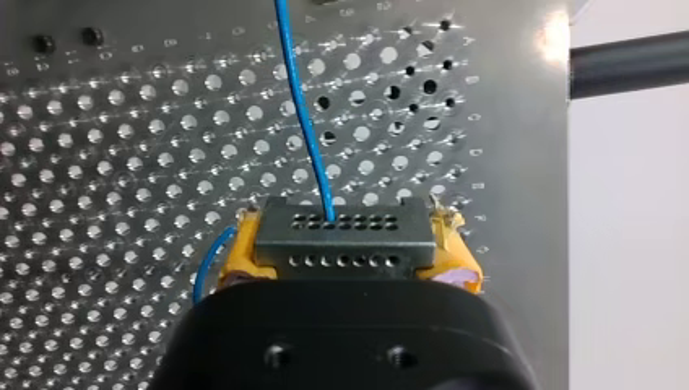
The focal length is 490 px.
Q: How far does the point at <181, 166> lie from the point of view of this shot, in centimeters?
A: 32.3cm
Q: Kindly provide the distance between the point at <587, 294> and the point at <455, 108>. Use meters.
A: 0.165m
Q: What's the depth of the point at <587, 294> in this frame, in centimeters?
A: 34.1cm
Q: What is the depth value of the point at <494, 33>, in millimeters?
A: 278mm
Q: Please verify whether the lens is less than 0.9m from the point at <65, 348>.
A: Yes
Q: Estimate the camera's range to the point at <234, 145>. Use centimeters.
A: 31.5cm
